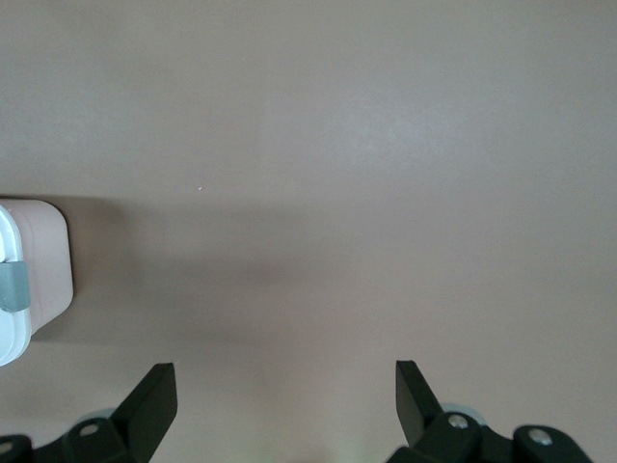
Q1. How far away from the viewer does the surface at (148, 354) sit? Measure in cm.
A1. 65.2 centimeters.

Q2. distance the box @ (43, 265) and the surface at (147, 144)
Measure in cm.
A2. 23.3 centimeters.

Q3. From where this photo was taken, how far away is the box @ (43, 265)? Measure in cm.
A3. 53.6 centimeters.

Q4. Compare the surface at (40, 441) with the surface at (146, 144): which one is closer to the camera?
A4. The surface at (146, 144).

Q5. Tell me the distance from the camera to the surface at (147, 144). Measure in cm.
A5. 58.5 centimeters.

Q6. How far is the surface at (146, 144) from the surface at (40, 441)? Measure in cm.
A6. 59.4 centimeters.

